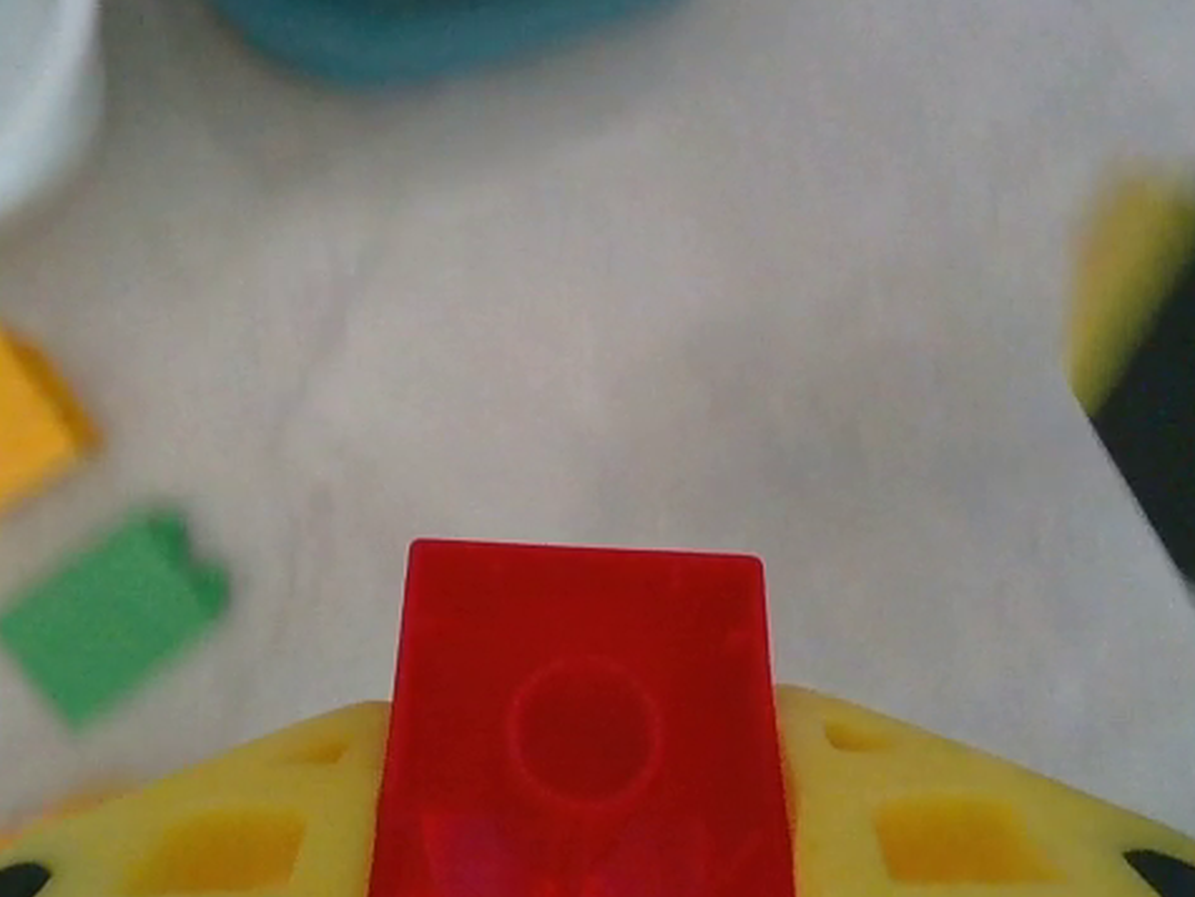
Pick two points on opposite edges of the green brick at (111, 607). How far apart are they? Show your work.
Physical size ≈ 2.9 cm
Edges: (75, 558), (155, 667)
Size in the image = √((155 − 75)² + (667 − 558)²) = 135 px
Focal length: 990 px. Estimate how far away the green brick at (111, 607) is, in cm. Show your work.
Distance = focal length × physical size ÷ size in the image = 990 × 2.9 ÷ 135 = 21.3 cm
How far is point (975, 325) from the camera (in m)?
0.285
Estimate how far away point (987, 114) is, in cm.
29.3
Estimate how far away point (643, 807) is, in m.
0.062
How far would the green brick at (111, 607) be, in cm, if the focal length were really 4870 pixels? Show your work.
Distance = focal length × physical size ÷ size in the image = 4870 × 2.9 ÷ 135 = 104.6 cm
